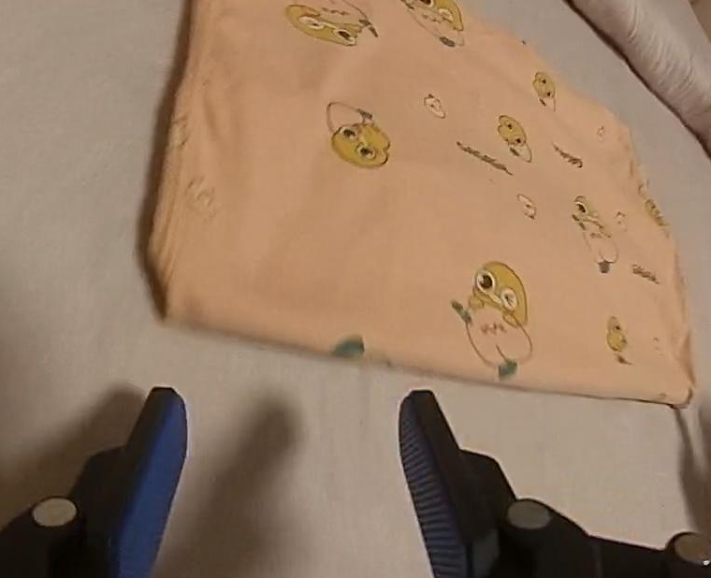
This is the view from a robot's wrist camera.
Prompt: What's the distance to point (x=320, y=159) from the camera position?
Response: 18.4 centimetres.

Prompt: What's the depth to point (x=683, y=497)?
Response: 30.7 centimetres.

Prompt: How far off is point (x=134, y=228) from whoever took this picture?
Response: 14.7 centimetres.

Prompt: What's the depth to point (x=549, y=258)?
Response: 25.7 centimetres.

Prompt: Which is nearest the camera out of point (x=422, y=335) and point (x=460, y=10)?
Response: Point (x=422, y=335).

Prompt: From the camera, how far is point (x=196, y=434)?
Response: 13.6 centimetres.

